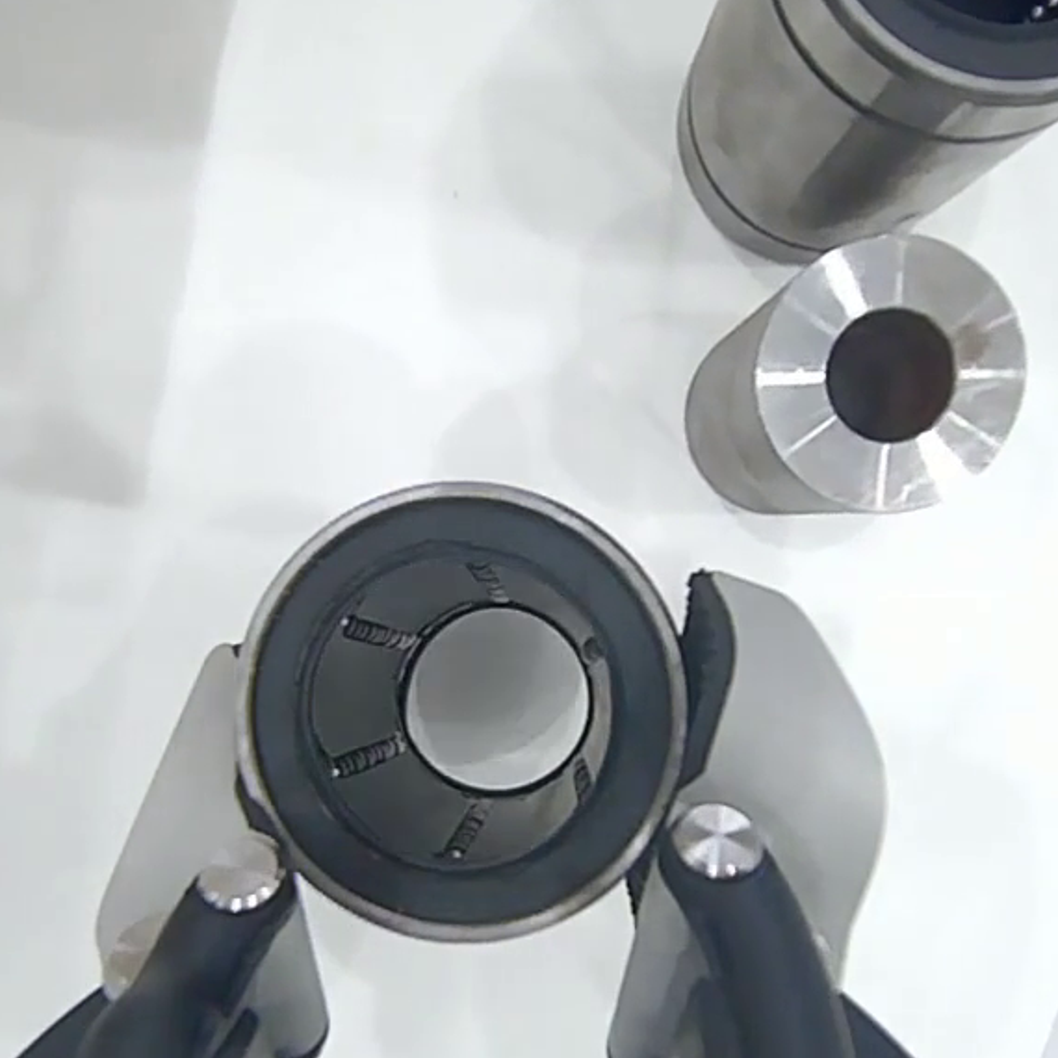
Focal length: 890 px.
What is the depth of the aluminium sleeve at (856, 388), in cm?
11.8
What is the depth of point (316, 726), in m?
0.10
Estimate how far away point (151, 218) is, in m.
0.17
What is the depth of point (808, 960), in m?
0.08
